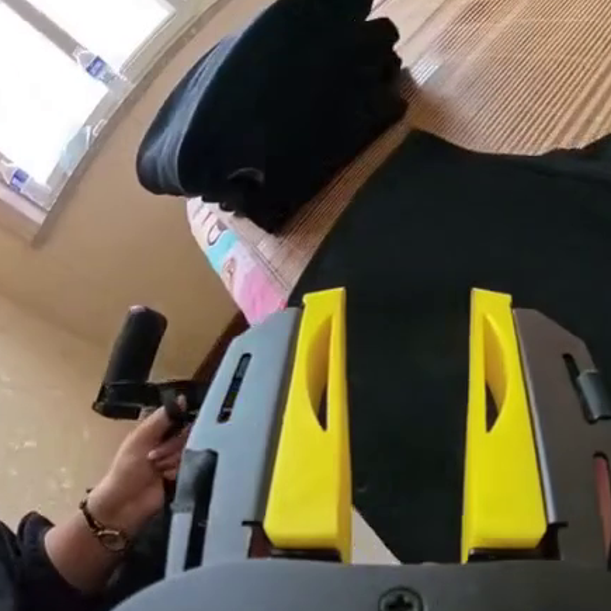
distance from camera to point x=184, y=86?
Answer:
about 602 mm
Estimate the distance from the camera to point x=44, y=312.
Answer:
about 1628 mm
Next, the distance between point x=224, y=20 and point x=184, y=86.
Answer:
about 1119 mm
Report the depth value at point x=224, y=20.
Answer:
about 1386 mm
